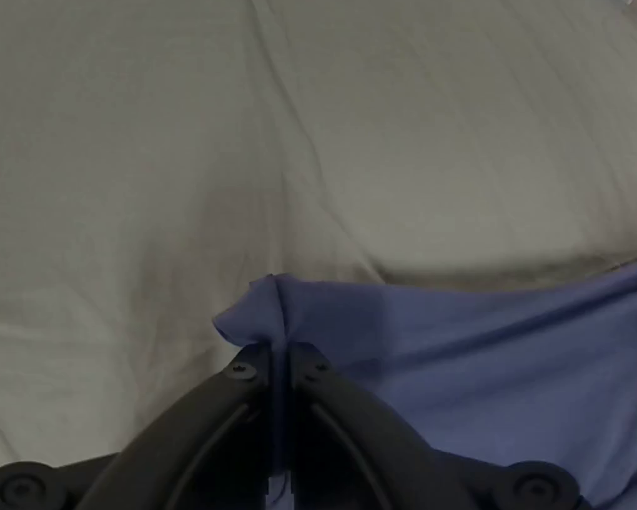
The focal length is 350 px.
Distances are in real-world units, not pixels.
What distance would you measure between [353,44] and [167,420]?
0.905 ft

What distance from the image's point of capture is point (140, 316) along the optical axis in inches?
6.04

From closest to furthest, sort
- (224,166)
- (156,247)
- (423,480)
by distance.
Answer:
(423,480) < (156,247) < (224,166)

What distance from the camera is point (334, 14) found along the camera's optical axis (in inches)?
10.25

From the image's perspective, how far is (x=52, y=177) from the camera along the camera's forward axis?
0.168m

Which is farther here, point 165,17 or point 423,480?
point 165,17

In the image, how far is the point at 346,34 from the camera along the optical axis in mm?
251

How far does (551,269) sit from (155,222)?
235 millimetres

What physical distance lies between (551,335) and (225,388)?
0.182 m

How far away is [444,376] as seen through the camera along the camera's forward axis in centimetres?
16.6

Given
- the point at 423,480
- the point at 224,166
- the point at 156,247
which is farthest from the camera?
the point at 224,166

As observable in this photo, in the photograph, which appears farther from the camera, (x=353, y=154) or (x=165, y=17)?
(x=165, y=17)

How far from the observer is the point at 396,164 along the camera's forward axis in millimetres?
206

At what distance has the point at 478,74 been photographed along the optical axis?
257 millimetres

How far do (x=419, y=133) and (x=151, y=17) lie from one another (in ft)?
0.793

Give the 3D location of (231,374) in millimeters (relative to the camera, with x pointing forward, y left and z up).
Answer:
(93, 23, -34)

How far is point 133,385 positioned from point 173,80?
0.191 m

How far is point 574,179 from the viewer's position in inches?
9.07

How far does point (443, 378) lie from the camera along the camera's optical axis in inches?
6.54

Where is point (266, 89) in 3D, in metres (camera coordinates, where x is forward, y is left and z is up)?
(0.214, 0.033, 0.109)

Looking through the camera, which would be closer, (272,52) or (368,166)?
(368,166)

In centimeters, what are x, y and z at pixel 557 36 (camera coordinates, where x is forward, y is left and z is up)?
(33.3, -32.2, 25.9)

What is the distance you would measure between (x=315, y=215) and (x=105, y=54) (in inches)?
8.24
